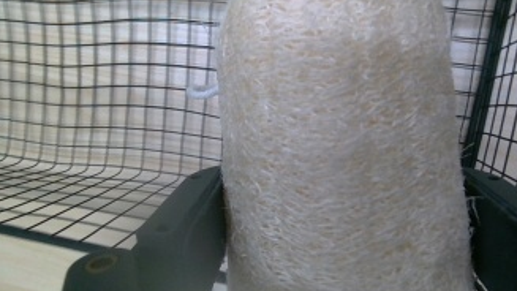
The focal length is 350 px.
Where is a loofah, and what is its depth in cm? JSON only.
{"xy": [350, 274], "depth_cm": 7.1}
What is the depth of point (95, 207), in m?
0.231
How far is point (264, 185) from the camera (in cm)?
7.3
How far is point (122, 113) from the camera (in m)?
0.214
